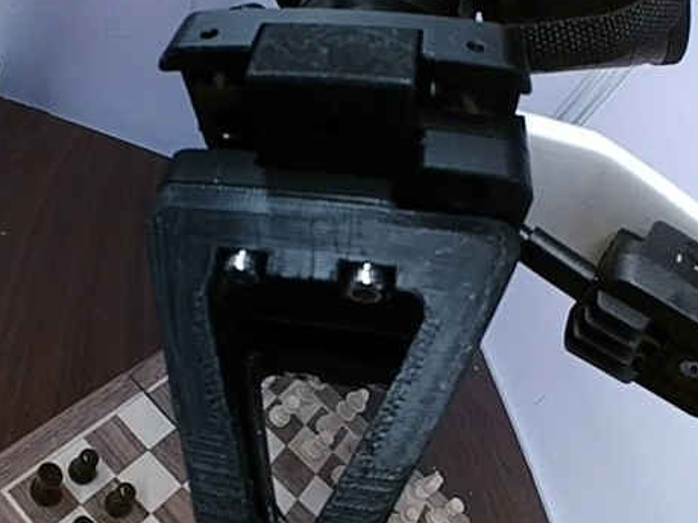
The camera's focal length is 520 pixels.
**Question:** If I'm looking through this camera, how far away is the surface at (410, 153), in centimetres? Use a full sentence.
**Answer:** Measured from the camera, the surface at (410, 153) is 8.3 centimeters away.

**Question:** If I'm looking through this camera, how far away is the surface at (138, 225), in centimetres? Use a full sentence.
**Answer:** Measured from the camera, the surface at (138, 225) is 46.2 centimeters away.

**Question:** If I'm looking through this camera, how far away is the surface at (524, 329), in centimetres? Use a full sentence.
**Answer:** Measured from the camera, the surface at (524, 329) is 69.4 centimeters away.

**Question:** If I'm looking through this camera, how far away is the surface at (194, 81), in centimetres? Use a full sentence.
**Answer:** Measured from the camera, the surface at (194, 81) is 8.5 centimeters away.

